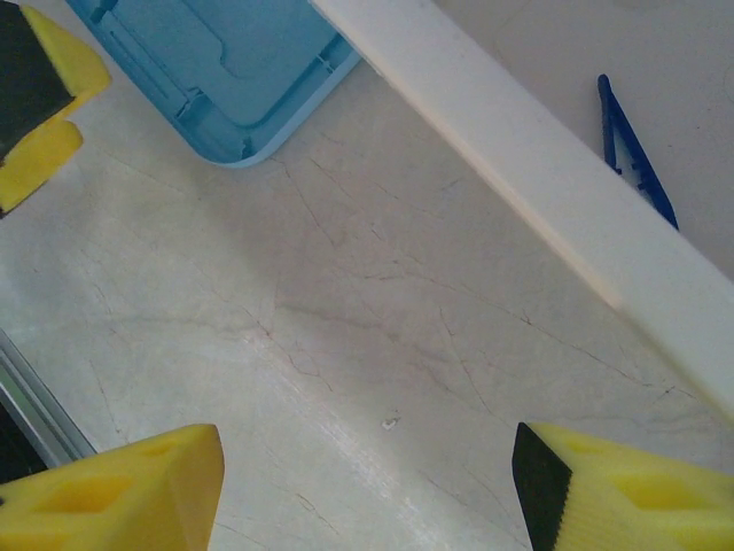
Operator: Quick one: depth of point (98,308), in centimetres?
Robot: Around 31.1 cm.
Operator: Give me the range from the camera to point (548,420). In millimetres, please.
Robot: Around 224 mm.
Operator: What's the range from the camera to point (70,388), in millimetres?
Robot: Around 317 mm.
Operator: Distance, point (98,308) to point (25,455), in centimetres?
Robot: Around 12.5 cm.
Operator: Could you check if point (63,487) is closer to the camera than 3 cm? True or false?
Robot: False.
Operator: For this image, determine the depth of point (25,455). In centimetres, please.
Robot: Around 32.5 cm.
